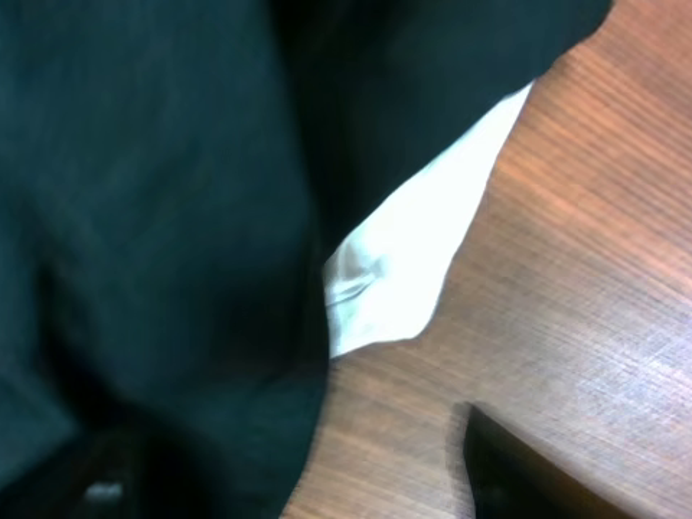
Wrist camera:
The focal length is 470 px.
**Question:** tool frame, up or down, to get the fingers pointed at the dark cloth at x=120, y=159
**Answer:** up

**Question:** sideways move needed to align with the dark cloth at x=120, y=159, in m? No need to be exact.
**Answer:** 0.04m to the left

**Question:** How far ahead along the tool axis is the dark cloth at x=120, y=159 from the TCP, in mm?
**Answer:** 35mm

